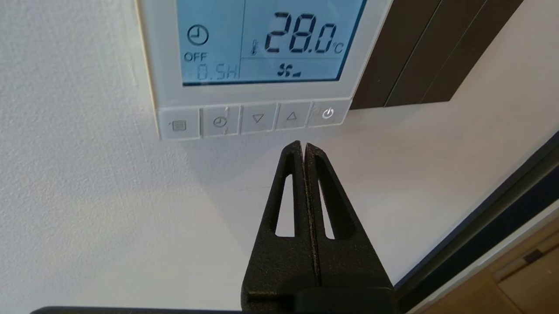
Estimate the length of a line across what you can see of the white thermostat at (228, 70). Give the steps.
Actual size ~ 8.5 cm
Endpoints: (148, 70), (363, 70)
Size in the image = 363 - 148 = 215 px
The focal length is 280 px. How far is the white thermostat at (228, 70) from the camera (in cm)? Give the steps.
Depth = focal length * actual size / size in the image = 280 * 8.5 / 215 = 11.1 cm
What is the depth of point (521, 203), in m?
0.573
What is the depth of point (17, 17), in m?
0.085
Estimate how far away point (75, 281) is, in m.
0.185
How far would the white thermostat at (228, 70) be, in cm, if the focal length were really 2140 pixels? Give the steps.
Depth = focal length * actual size / size in the image = 2140 * 8.5 / 215 = 84.6 cm
